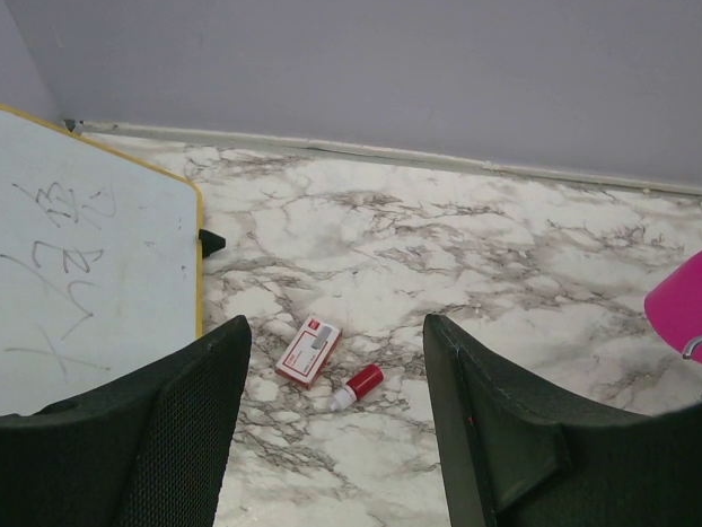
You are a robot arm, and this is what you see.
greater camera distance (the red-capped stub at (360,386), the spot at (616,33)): The spot at (616,33)
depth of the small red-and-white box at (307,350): 17 in
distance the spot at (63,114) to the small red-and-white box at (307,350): 20 in
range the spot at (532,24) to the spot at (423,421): 18 in
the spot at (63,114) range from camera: 25 in
